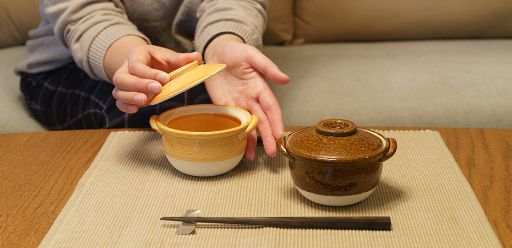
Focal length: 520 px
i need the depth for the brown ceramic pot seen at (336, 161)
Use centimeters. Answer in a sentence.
That's 51.9 centimetres.
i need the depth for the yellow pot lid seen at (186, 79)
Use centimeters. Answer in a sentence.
That's 59.3 centimetres.
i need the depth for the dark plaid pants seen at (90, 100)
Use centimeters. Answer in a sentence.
That's 96.0 centimetres.
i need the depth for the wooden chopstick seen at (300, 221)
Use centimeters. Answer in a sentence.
That's 53.1 centimetres.
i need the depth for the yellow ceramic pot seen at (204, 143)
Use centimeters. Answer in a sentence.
That's 60.9 centimetres.
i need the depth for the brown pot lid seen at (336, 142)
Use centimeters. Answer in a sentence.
That's 53.7 centimetres.
